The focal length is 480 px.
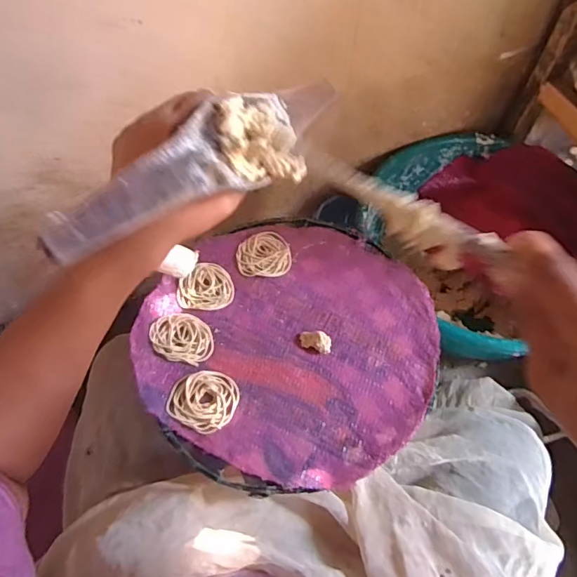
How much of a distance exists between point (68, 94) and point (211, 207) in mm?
336

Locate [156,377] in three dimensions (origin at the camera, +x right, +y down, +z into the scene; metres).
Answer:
(-0.152, 0.103, 0.552)

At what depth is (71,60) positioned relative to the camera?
21.02 inches

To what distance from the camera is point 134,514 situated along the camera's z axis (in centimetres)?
52.0

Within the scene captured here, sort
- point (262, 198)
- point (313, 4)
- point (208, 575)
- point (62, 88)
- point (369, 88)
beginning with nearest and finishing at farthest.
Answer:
point (208, 575)
point (62, 88)
point (313, 4)
point (369, 88)
point (262, 198)

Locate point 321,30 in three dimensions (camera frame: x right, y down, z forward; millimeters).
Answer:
(44, -345, 642)

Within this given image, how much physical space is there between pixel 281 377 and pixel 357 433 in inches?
4.15

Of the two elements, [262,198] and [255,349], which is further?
[262,198]

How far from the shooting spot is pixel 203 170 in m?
0.298

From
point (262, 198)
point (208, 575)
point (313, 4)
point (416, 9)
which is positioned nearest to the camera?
point (208, 575)

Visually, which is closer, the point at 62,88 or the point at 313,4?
the point at 62,88

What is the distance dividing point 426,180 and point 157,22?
61.8 cm

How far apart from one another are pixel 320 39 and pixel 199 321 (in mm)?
413

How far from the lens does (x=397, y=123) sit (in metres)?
0.861

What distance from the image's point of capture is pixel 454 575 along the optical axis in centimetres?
50.8

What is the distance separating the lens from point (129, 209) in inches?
9.87

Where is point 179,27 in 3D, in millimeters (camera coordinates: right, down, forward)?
(-129, -308, 567)

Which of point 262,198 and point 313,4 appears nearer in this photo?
point 313,4

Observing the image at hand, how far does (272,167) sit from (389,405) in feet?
1.068

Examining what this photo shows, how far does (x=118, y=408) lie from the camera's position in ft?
2.052

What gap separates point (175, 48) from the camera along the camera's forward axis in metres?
0.583

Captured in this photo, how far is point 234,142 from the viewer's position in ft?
1.012

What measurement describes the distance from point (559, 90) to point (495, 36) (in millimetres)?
165
